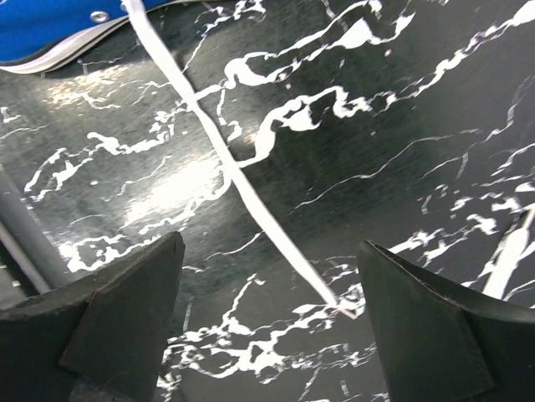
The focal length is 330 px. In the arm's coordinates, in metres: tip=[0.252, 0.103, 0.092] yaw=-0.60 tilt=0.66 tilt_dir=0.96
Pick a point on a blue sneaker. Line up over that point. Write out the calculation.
Blue sneaker: at (45, 33)
Going straight down, the gripper lands at: (267, 208)
Offset right in the image ≈ -0.112 m
Offset up in the image ≈ 0.102 m
Image right, in the arm's axes = (cos(yaw), sin(yaw)) = (cos(-0.60), sin(-0.60)) = (0.825, -0.565)
Image up, in the arm's axes = (-sin(yaw), cos(yaw)) = (0.565, 0.825)
Move = offset right × image right + offset up × image up = -0.112 × (0.825, -0.565) + 0.102 × (0.565, 0.825) = (-0.035, 0.147) m
New position = tip + move = (0.252, 0.103) + (-0.035, 0.147) = (0.217, 0.250) m
Distance to move = √((-0.035)² + 0.147²) = 0.151 m
Lined up already (within 0.02 m)? 0.151 ≥ 0.02, so no
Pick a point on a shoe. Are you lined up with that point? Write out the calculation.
Shoe: at (89, 20)
Going straight down, the gripper lands at: (267, 208)
Offset right in the image ≈ -0.091 m
Offset up in the image ≈ 0.108 m
Image right, in the arm's axes = (cos(yaw), sin(yaw)) = (cos(-0.60), sin(-0.60)) = (0.825, -0.565)
Image up, in the arm's axes = (-sin(yaw), cos(yaw)) = (0.565, 0.825)
Move = offset right × image right + offset up × image up = -0.091 × (0.825, -0.565) + 0.108 × (0.565, 0.825) = (-0.014, 0.141) m
New position = tip + move = (0.252, 0.103) + (-0.014, 0.141) = (0.238, 0.244) m
Distance to move = √((-0.014)² + 0.141²) = 0.142 m
Lined up (within 0.02 m)? 0.142 ≥ 0.02, so no
